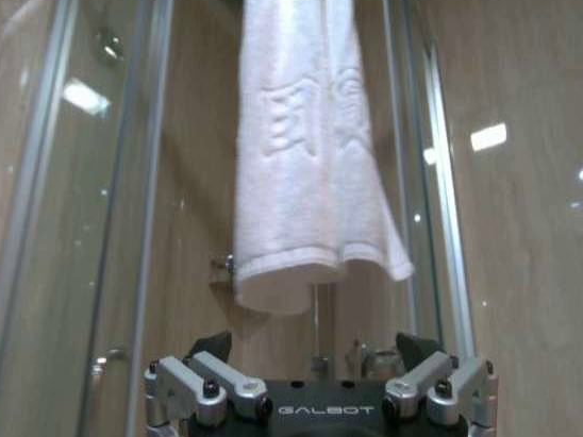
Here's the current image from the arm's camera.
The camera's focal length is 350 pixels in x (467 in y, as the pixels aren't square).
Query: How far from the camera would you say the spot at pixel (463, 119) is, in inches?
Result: 45.4in
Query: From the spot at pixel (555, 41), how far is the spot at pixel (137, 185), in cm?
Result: 122.5cm
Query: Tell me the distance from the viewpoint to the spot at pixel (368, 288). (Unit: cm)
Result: 121.9cm
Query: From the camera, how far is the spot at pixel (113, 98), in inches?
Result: 40.4in
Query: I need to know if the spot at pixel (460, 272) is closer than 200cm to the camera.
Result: yes
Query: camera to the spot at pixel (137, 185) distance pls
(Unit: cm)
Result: 63.1cm
